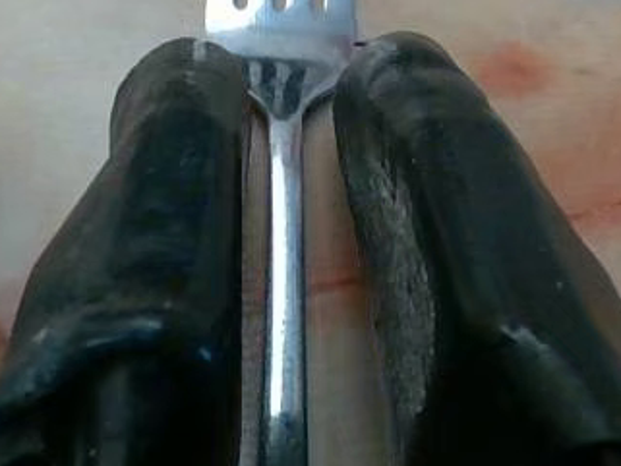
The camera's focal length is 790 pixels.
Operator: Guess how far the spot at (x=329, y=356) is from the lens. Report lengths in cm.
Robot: Looks like 9.5 centimeters.
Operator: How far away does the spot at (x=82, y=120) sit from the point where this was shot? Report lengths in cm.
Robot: Depth: 10.9 centimeters.
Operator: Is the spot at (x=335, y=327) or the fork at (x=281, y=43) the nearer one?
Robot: Should be the spot at (x=335, y=327).
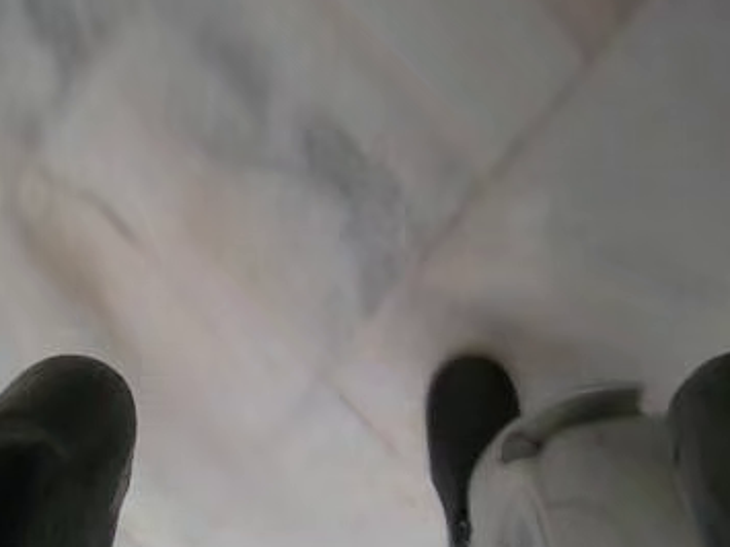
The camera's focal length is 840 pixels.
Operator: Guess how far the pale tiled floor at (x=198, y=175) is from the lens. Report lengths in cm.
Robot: Looks like 60.5 centimeters.
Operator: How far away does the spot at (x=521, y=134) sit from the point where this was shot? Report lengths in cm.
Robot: Depth: 59.6 centimeters.
